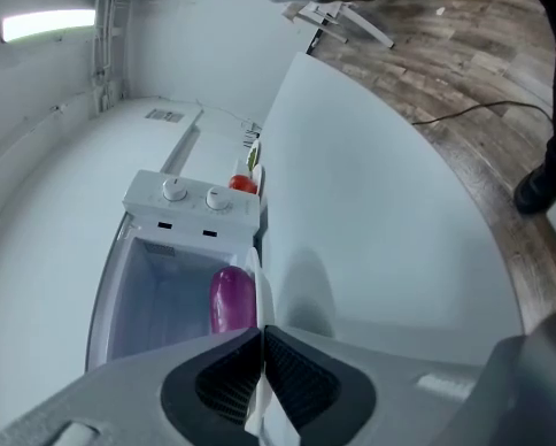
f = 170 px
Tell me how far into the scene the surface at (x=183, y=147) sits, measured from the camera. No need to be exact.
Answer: about 2.11 m
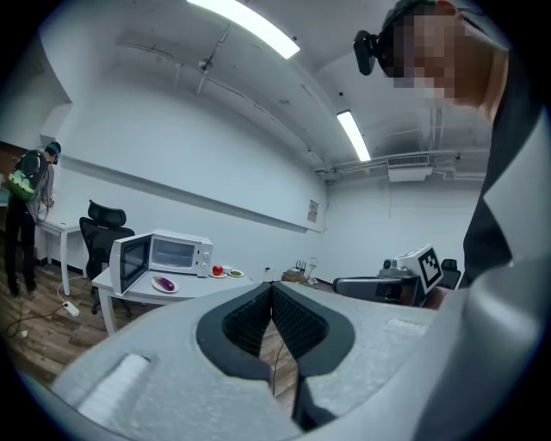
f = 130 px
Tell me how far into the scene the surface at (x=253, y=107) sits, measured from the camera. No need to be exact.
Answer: about 1.83 m
